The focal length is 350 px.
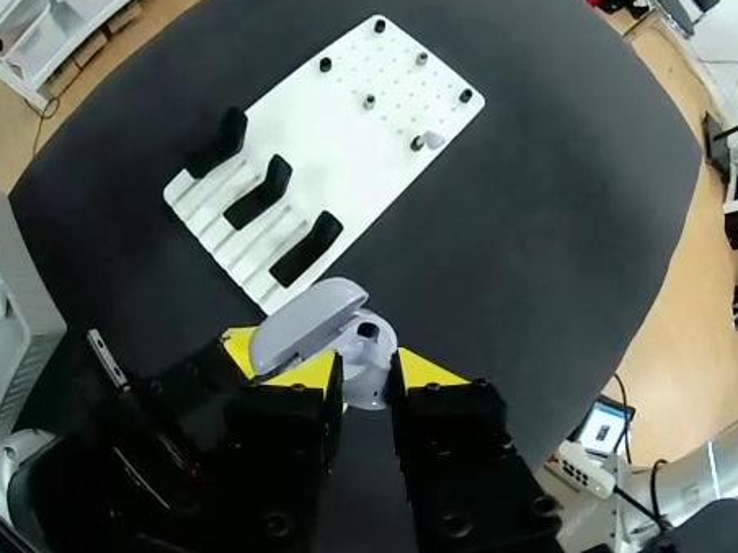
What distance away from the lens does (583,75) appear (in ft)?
1.099

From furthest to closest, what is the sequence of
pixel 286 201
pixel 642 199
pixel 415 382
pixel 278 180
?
pixel 642 199
pixel 286 201
pixel 278 180
pixel 415 382

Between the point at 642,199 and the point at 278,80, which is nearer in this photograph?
the point at 278,80

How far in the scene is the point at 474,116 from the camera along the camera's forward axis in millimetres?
312

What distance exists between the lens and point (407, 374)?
9.9 centimetres

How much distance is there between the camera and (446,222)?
1.008 ft

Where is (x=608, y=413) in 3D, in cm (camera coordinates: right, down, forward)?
(67.1, 42.3, 76.0)

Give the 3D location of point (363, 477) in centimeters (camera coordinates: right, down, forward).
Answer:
(-0.7, 19.6, 29.3)

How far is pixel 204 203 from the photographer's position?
0.275 metres

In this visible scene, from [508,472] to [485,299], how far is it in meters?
0.260

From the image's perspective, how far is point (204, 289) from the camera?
28.2 centimetres

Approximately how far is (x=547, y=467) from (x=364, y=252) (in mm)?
533

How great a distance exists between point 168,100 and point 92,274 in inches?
7.74

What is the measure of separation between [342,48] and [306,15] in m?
0.069

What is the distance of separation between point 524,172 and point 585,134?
0.117m

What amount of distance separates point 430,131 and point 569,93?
0.747 ft

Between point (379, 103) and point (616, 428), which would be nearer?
point (379, 103)

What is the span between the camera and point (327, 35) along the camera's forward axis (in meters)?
0.296

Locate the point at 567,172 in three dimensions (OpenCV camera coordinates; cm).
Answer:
(22.1, -11.0, 32.5)

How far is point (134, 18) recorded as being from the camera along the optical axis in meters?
0.947

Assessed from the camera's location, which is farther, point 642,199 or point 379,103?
point 642,199

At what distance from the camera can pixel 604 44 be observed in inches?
13.63

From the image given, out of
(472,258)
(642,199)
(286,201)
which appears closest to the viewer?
(286,201)
